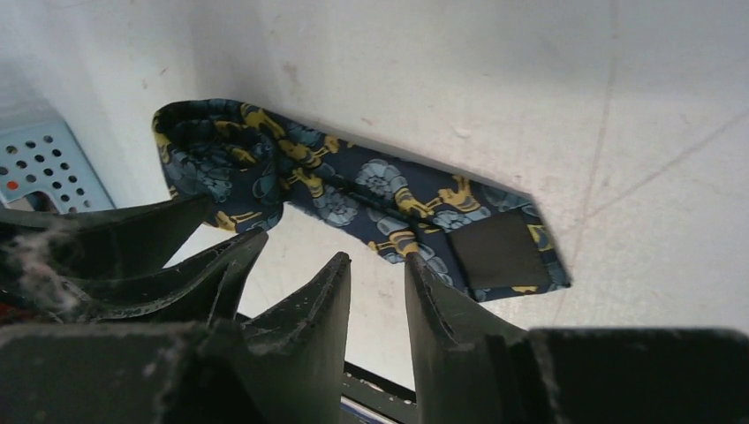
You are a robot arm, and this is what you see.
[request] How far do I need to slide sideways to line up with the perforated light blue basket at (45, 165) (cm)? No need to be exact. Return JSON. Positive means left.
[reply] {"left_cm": 33}
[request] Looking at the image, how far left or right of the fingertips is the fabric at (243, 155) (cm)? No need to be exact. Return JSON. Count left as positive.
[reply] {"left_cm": 9}
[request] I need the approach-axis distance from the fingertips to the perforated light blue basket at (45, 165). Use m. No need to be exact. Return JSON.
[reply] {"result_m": 0.20}
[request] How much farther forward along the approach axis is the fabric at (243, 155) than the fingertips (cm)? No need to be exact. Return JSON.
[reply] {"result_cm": 11}
